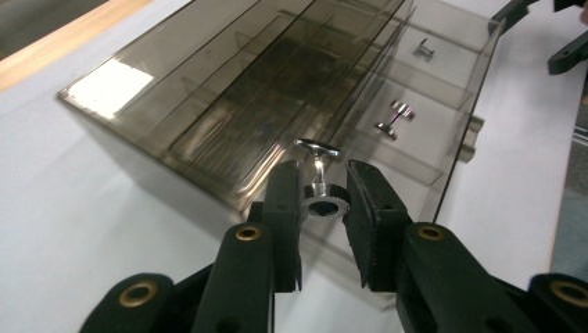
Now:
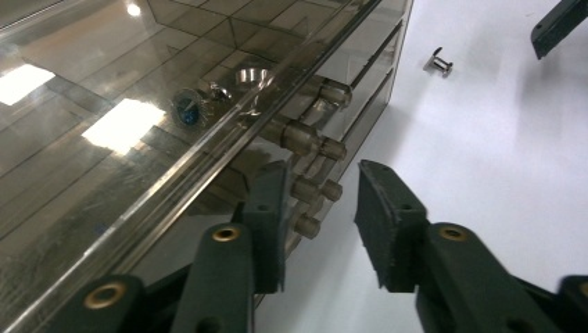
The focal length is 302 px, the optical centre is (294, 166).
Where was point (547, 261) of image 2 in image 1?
[479, 184]
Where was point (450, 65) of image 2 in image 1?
[431, 53]
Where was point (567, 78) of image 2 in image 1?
[513, 68]
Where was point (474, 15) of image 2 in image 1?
[454, 13]
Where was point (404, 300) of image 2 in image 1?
hidden
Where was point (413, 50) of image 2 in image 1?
[407, 39]
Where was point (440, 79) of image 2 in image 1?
[424, 63]
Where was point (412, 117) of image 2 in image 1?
[403, 90]
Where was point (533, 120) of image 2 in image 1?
[485, 96]
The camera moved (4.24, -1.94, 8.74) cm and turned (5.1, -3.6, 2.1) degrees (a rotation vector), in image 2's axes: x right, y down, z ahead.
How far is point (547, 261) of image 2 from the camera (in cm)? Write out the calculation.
Match in image 1: (479, 184)
Lens distortion: small
Corrected for the turn = (479, 184) rotated by (-5.1, 3.6, -2.1) degrees = (509, 205)
Disparity in y = 205 - 261 = -56 px
Pixels from centre = 205 - 166 = 39 px
Depth = (focal length · move down - pixels from centre · move ahead) / disparity = (302 · (-1.94) - 39 · 8.74) / (-56) = (-585.88 - 340.86) / (-56) = -926.74 / (-56) = 16.5 cm
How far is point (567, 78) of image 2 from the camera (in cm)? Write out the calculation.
Match in image 1: (513, 68)
Lens distortion: small
Corrected for the turn = (513, 68) rotated by (-5.1, 3.6, -2.1) degrees = (534, 85)
Disparity in x = 534 - 567 = -33 px
Pixels from centre = 534 - 294 = 240 px
Depth = (focal length · move right - pixels from centre · move ahead) / disparity = (302 · 4.24 - 240 · 8.74) / (-33) = (1280.48 - 2097.6) / (-33) = -817.12 / (-33) = 24.8 cm
